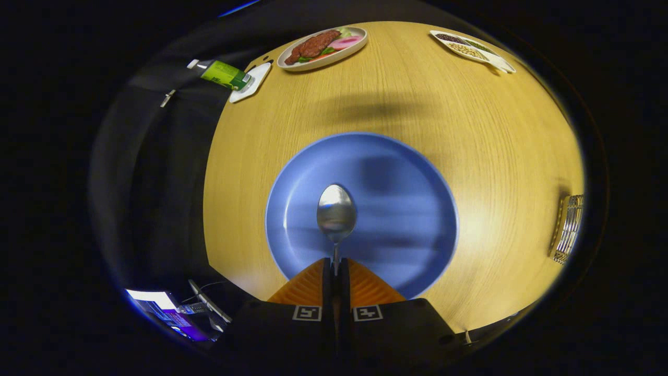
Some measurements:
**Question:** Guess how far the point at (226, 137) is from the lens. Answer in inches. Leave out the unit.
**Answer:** 12.8

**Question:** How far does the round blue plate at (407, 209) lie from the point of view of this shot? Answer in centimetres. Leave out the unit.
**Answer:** 15.7

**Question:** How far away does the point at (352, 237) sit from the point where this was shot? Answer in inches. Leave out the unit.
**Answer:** 7.2

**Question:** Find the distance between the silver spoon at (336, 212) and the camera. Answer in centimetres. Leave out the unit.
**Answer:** 17.4

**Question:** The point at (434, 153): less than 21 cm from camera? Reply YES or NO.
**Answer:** YES.

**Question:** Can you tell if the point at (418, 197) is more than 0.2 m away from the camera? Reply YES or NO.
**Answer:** NO.

